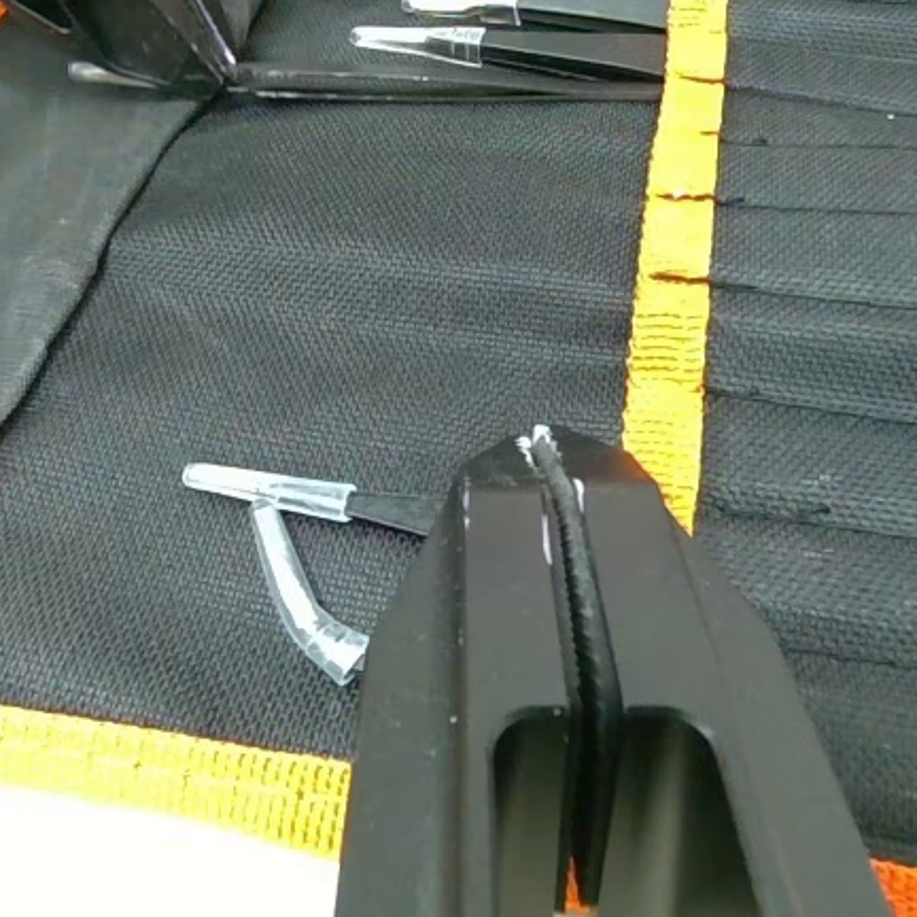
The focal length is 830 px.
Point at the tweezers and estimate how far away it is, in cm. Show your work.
Position in the image: (574, 56)
Endpoints: (361, 47), (662, 58)
Apparent span = sqrt((662 - 361)**2 + (58 - 47)**2) = 301 px
Actual span ~ 5.5 cm
Distance = focal length * actual span / apparent span = 830 * 5.5 / 301 = 15.2 cm
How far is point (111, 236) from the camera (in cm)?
13.3
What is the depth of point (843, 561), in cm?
9.2
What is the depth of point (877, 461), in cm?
9.8
